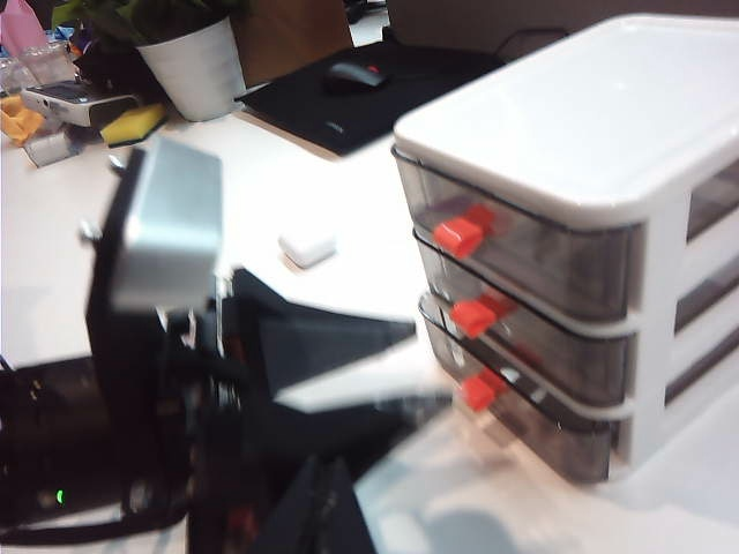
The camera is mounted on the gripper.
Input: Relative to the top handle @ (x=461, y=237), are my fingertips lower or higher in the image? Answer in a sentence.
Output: The fingertips are lower in the image.
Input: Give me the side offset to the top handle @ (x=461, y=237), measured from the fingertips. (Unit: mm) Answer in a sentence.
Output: Compared with the fingertips, the top handle @ (x=461, y=237) sits off to the side by 41 millimeters to the right.
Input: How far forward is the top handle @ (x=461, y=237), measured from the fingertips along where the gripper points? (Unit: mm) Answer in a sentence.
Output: For the fingertips to be even with the top handle @ (x=461, y=237), the arm must advance 128 millimeters.
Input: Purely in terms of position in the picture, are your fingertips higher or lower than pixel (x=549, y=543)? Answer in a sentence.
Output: In the picture, the fingertips appear higher than pixel (x=549, y=543).
